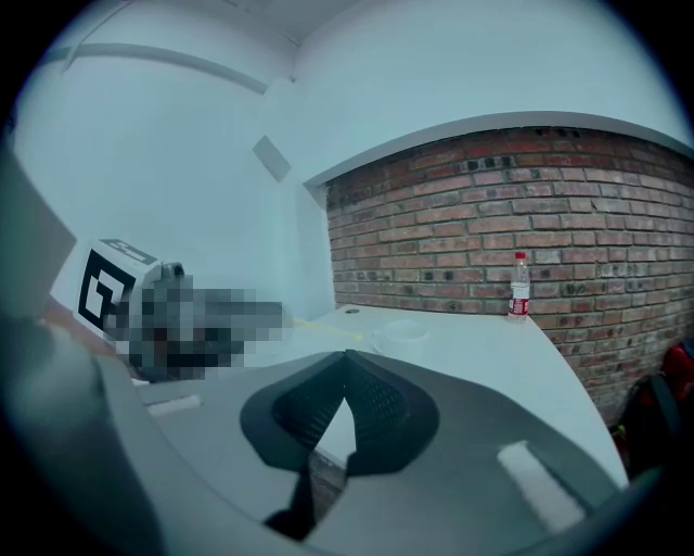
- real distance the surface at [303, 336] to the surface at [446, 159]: 85.5 cm
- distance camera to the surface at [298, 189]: 75.1 cm
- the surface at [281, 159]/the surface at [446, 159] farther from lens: The surface at [281, 159]
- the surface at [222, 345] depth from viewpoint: 11.5 cm
